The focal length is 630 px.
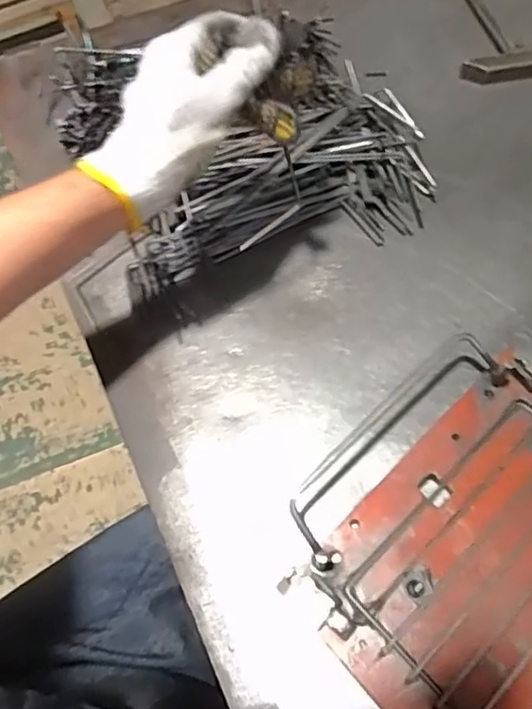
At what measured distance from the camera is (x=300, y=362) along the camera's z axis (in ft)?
1.60

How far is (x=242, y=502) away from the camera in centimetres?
44.9

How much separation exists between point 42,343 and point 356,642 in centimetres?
108.5

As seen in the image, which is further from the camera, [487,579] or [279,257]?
[279,257]

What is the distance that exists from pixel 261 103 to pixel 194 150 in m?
0.07

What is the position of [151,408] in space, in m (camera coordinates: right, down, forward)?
(-0.088, 0.041, 0.487)

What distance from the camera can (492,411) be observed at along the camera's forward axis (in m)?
0.45

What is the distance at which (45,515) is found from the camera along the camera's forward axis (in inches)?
46.15

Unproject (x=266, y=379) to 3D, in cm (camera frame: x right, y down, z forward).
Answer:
(0.0, 1.8, 48.5)

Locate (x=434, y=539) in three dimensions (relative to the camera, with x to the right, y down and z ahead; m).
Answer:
(0.110, 0.120, 0.415)

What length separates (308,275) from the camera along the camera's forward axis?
20.54 inches

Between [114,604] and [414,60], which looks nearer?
[114,604]

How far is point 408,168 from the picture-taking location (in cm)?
53.8

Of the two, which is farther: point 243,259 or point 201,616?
point 243,259

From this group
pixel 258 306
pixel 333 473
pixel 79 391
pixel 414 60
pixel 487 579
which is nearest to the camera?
pixel 487 579

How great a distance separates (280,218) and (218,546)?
0.27 m

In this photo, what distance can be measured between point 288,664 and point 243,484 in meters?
0.12

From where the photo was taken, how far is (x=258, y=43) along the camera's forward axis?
0.36 meters

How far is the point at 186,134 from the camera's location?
0.35m

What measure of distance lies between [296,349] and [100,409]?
85.4cm

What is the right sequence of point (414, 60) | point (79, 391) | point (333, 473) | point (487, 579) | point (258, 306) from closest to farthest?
1. point (487, 579)
2. point (333, 473)
3. point (258, 306)
4. point (414, 60)
5. point (79, 391)

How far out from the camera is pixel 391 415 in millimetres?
462

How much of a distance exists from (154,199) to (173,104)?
0.182ft
